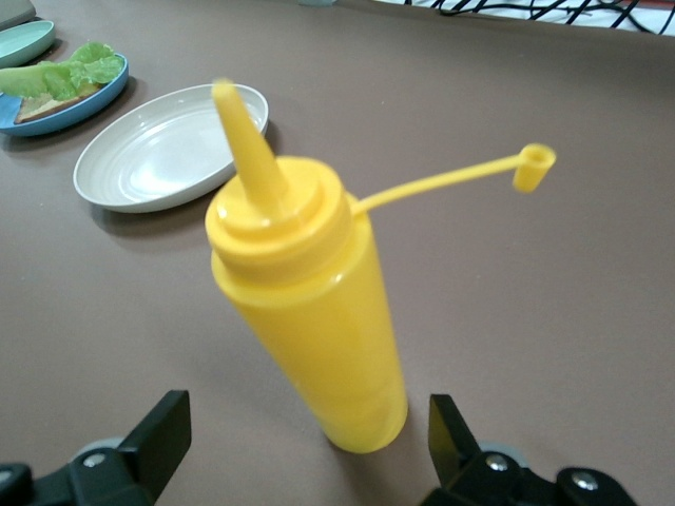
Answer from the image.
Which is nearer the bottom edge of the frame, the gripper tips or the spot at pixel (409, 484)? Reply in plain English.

The spot at pixel (409, 484) is nearer the bottom of the frame than the gripper tips.

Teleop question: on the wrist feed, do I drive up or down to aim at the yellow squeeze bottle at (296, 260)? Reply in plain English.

It's up.

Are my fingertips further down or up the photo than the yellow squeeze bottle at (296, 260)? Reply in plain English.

The fingertips are further down in the photo.

